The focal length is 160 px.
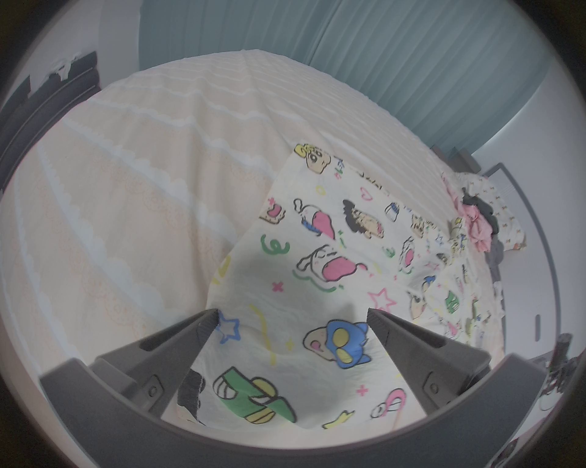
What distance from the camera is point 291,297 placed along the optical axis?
4.21 inches

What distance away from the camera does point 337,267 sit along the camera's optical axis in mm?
130

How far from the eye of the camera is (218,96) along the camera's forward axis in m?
0.199

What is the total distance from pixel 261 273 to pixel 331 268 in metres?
0.057

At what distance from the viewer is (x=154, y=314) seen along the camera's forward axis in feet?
0.244

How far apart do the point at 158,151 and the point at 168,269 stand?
0.414ft

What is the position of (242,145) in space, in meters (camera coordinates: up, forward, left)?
(0.101, 0.161, 0.056)

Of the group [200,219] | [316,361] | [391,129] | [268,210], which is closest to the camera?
[316,361]

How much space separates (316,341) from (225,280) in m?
0.073

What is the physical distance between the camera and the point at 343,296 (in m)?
0.118

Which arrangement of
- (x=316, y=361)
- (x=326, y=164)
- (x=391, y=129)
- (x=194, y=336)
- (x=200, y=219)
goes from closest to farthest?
(x=194, y=336) → (x=316, y=361) → (x=200, y=219) → (x=326, y=164) → (x=391, y=129)

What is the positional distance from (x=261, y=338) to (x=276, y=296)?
1.15 inches

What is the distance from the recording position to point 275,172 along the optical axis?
0.519 feet

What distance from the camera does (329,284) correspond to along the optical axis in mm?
120

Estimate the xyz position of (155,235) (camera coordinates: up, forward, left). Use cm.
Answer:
(-0.1, 9.4, 10.0)

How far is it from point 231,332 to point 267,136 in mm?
208

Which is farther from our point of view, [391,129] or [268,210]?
[391,129]

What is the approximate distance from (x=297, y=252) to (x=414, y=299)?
131 millimetres

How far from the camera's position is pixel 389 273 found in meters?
0.154

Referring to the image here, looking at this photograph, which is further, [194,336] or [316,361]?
[316,361]

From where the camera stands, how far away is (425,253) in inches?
8.13

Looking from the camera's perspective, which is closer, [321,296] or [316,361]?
[316,361]

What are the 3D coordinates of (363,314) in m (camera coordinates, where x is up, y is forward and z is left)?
(-0.065, 0.113, -0.057)
